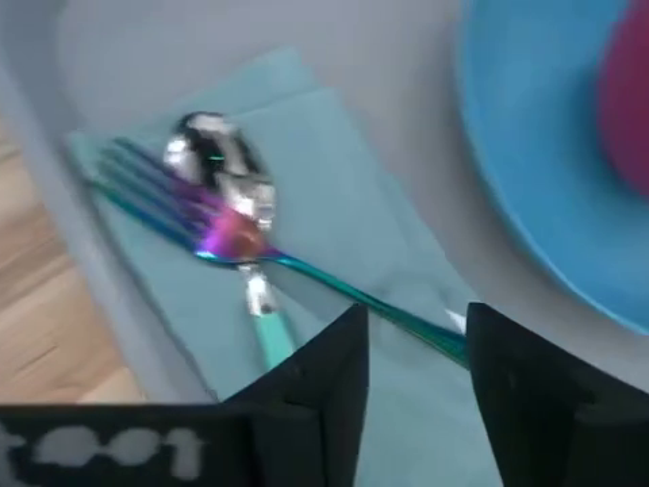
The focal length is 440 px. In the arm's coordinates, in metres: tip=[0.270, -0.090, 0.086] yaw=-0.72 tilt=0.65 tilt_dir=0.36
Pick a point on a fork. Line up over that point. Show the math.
Fork: pixel (225, 222)
Spot straight below the gripper: (340, 331)
Offset right in the image ≈ -0.050 m
Offset up in the image ≈ 0.044 m
Image right, in the arm's axes = (cos(yaw), sin(yaw)) = (cos(-0.72), sin(-0.72)) = (0.752, -0.659)
Image up, in the arm's axes = (-sin(yaw), cos(yaw)) = (0.659, 0.752)
Move = offset right * image right + offset up * image up = -0.050 * (0.752, -0.659) + 0.044 * (0.659, 0.752) = (-0.009, 0.066) m
Goal = tip + move = (0.270, -0.090) + (-0.009, 0.066) = (0.261, -0.024) m
Length of the move = sqrt((-0.009)^2 + 0.066^2) = 0.067 m
Lined up to begin with (within 0.02 m)? 0.067 >= 0.02, so no
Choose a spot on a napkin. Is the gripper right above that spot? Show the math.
Napkin: pixel (340, 176)
Spot straight below the gripper: (340, 331)
Offset right in the image ≈ -0.001 m
Offset up in the image ≈ 0.071 m
Image right, in the arm's axes = (cos(yaw), sin(yaw)) = (cos(-0.72), sin(-0.72)) = (0.752, -0.659)
Image up, in the arm's axes = (-sin(yaw), cos(yaw)) = (0.659, 0.752)
Move = offset right * image right + offset up * image up = -0.001 * (0.752, -0.659) + 0.071 * (0.659, 0.752) = (0.046, 0.054) m
Goal = tip + move = (0.270, -0.090) + (0.046, 0.054) = (0.316, -0.036) m
Length of the move = sqrt(0.046^2 + 0.054^2) = 0.071 m
Lined up (within 0.02 m)? 0.071 >= 0.02, so no
